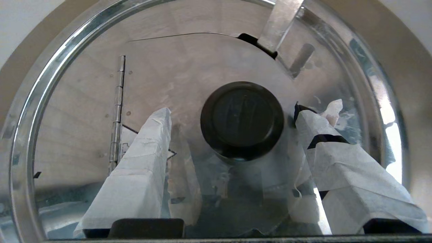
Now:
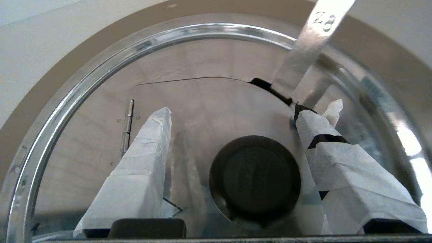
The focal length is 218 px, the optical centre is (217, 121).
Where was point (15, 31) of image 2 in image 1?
out of view
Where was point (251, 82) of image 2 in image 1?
[238, 37]
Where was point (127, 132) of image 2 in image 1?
[120, 86]
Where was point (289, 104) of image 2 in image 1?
[274, 57]
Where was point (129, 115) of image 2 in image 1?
[121, 70]
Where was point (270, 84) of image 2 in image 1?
[256, 39]
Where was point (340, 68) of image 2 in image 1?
[323, 24]
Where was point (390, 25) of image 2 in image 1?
out of view
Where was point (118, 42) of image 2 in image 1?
out of view
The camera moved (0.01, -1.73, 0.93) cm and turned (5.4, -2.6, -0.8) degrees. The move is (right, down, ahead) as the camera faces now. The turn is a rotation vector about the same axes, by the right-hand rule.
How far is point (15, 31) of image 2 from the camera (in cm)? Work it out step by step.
Match in image 1: out of view, so can't triangulate
Estimated depth ~ 21.0 cm
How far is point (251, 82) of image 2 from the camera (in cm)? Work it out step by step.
Match in image 1: (238, 37)
Lens distortion: small
Corrected for the turn = (238, 37) rotated by (-5.4, 2.6, 0.8) degrees = (248, 60)
Shift in y = 60 - 82 = -22 px
Pixels from centre = 60 - 121 = -61 px
Depth = (focal length * move down - pixels from centre * move ahead) / shift = (218 * (-1.73) - (-61) * 0.93) / (-22) = (-377.14 - (-56.73)) / (-22) = -320.41 / (-22) = 14.6 cm
